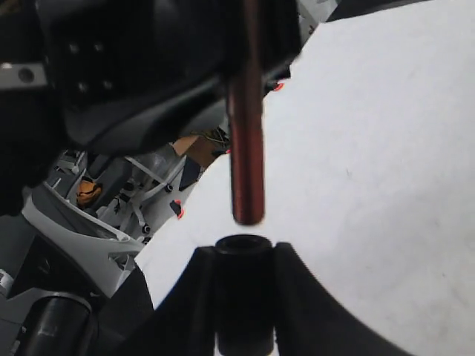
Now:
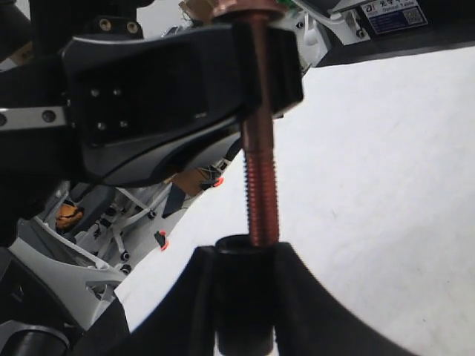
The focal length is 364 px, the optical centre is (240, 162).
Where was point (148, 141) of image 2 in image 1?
moved
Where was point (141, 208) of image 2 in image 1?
[158, 182]
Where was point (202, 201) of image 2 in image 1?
[213, 171]
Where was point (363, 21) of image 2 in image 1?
out of view
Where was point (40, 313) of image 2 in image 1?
[67, 284]
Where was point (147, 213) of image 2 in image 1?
[164, 186]
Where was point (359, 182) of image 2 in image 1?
[374, 139]
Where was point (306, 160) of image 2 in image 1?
[318, 121]
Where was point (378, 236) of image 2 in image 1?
[395, 193]
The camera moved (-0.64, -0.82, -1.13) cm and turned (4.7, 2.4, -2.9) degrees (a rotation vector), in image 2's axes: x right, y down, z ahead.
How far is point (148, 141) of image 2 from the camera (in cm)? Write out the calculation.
In image 1: it moved, so can't triangulate
Depth ≈ 12.4 cm
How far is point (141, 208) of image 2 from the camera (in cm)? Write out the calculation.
In image 1: (158, 182)
Lens distortion: small
With the camera's turn undone = (158, 182) rotated by (-4.7, -2.4, 2.9) degrees = (139, 208)
Shift in x = 139 − 141 = -2 px, too small to triangulate
Depth ≈ 271.5 cm
